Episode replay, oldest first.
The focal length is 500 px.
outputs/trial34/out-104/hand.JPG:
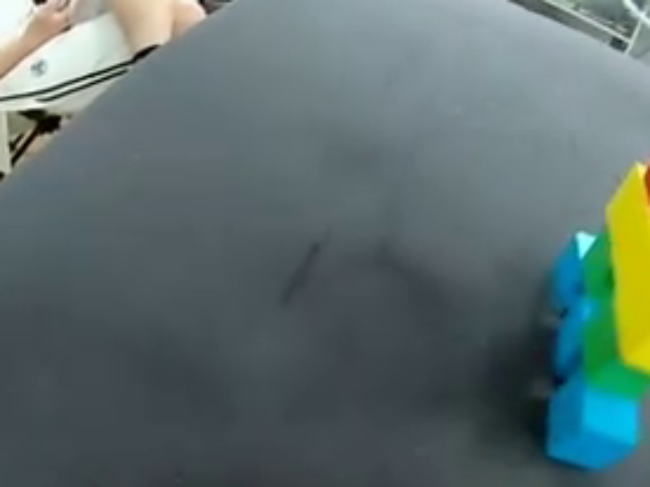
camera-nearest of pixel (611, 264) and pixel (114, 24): Pixel (611, 264)
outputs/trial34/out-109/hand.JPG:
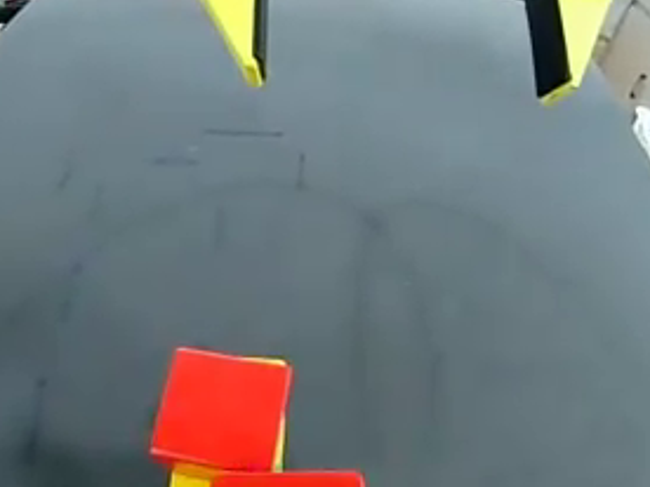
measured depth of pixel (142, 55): 41 centimetres
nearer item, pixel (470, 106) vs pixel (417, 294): Pixel (417, 294)
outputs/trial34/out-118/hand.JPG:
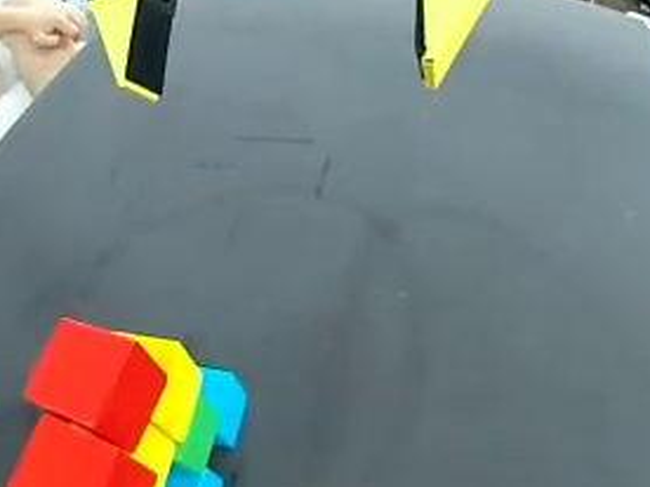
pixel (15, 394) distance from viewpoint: 25 centimetres
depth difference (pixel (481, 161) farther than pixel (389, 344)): 8 centimetres
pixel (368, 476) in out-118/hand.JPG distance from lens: 22 centimetres
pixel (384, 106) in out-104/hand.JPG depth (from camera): 35 centimetres
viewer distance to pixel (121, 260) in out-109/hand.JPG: 28 centimetres
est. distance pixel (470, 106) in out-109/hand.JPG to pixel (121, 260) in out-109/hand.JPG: 31 centimetres
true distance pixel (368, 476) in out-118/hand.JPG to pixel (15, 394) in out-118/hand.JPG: 22 centimetres
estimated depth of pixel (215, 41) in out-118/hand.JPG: 48 centimetres
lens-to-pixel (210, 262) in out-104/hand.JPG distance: 23 centimetres
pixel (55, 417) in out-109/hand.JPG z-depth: 21 centimetres
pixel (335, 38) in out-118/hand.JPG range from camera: 46 centimetres
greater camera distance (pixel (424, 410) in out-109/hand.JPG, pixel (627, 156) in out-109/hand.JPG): Pixel (627, 156) in out-109/hand.JPG
